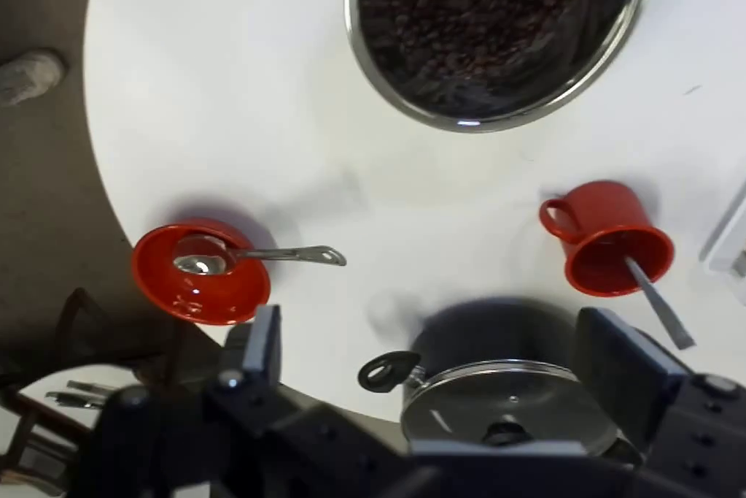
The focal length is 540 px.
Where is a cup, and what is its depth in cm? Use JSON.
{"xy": [609, 209], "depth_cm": 47.6}
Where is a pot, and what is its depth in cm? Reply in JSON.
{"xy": [492, 335], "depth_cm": 58.7}
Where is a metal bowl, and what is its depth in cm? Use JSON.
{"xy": [469, 125], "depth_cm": 43.9}
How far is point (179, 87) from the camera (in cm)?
52.2
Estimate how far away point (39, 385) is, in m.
1.439
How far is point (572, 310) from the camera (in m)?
0.670
